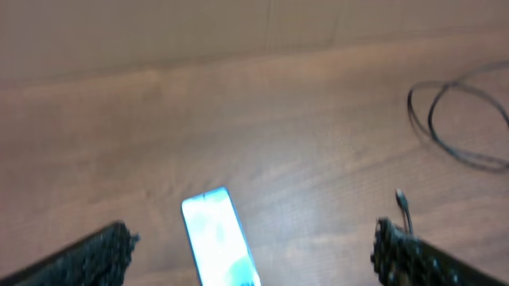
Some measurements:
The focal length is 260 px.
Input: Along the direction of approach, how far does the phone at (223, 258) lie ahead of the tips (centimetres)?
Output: 18.2 cm
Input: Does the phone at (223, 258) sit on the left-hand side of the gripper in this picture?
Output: yes
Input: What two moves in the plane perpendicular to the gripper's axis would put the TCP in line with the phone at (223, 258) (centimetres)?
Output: left 4.3 cm / down 23.1 cm
